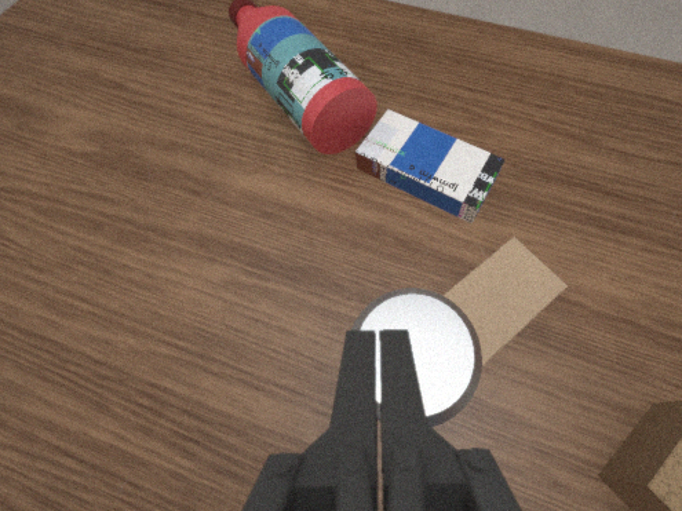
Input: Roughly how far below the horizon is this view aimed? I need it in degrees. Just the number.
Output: 66
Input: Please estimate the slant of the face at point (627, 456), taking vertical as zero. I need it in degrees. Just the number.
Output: 0
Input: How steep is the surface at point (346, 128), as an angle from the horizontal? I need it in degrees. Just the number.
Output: 90
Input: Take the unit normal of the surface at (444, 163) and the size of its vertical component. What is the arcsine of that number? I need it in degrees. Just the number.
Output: 90
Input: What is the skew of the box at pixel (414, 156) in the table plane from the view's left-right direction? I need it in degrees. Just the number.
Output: 33
